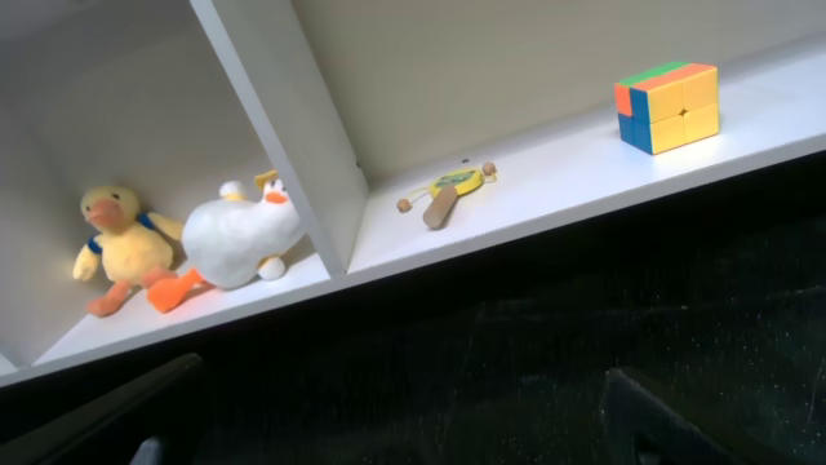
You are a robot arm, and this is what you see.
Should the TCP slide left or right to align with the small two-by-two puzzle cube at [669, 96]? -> right
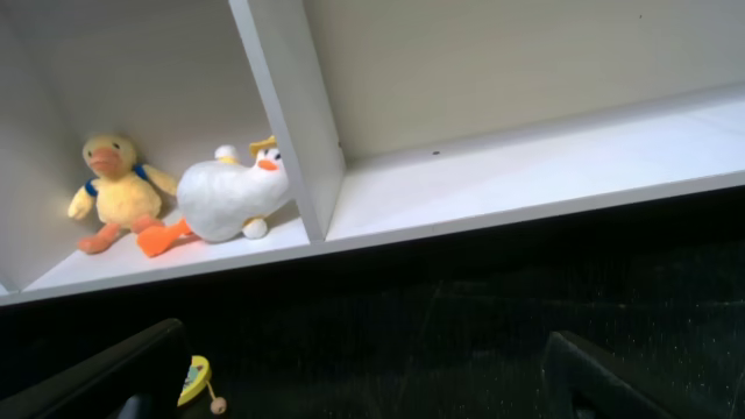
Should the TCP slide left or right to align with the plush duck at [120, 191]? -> left
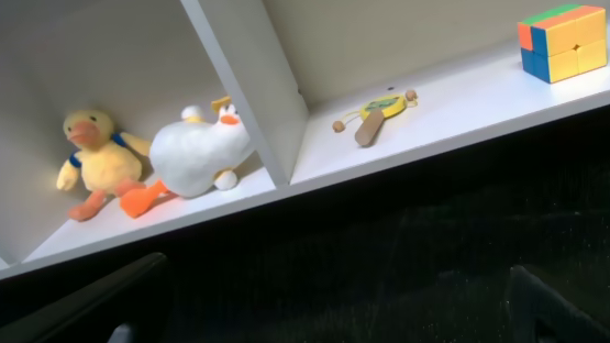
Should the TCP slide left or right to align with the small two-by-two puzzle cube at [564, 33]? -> right
